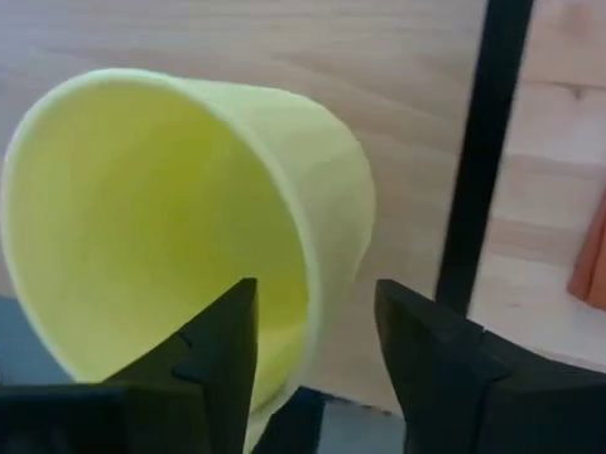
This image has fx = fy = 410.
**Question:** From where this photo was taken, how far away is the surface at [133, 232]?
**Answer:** About 0.150 m

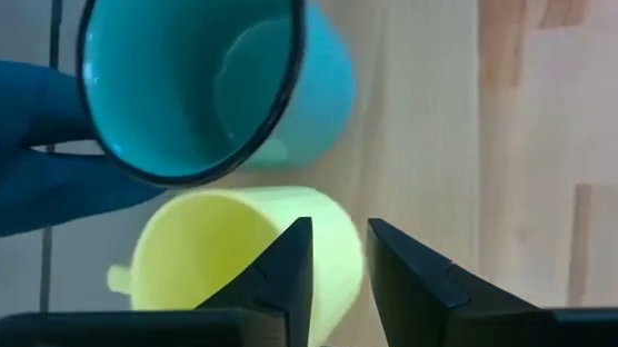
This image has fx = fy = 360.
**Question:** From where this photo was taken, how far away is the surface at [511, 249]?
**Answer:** About 0.311 m

